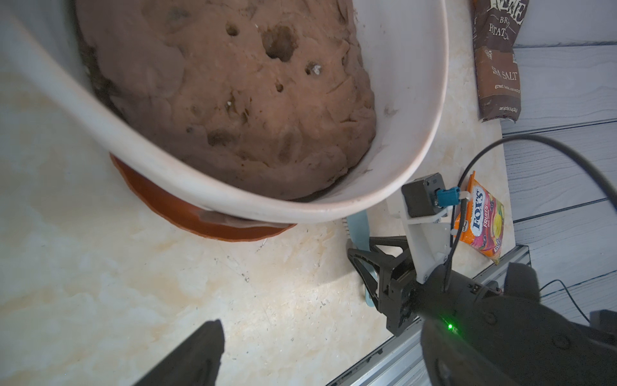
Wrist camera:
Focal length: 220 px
- sensor-to-point (488, 95) distance: 46.2 cm
- distance from camera to point (147, 175): 6.8 cm
- lens-to-point (428, 324) distance: 8.1 cm
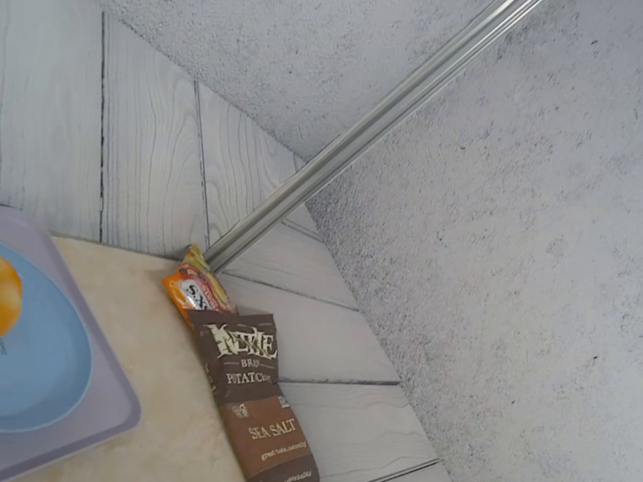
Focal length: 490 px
- sensor-to-point (207, 230) distance: 83.1 cm
- distance from camera to point (298, 113): 93.4 cm
- lens-to-point (428, 374) distance: 85.6 cm
